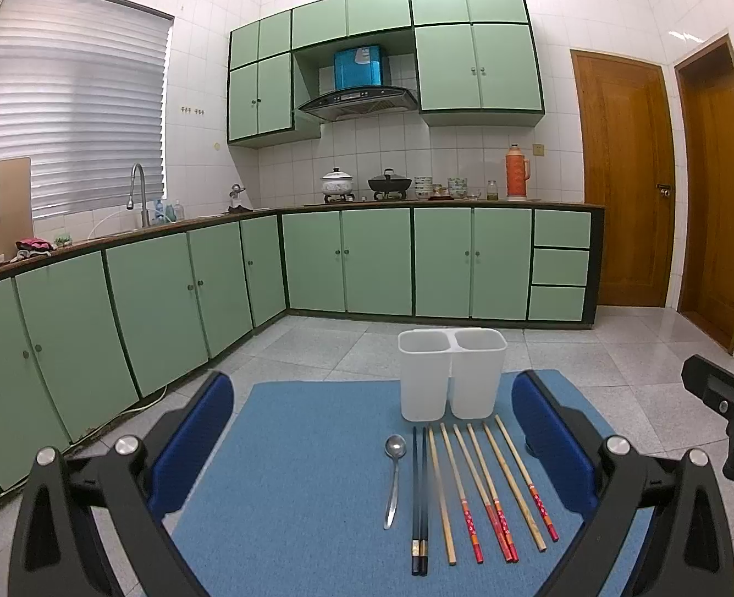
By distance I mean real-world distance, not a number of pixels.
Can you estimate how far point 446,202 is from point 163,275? 1.60 meters
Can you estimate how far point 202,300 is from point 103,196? 0.87 meters
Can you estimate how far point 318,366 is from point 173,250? 0.94 meters
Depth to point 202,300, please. 1.63 meters
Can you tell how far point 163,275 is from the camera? 1.37 meters
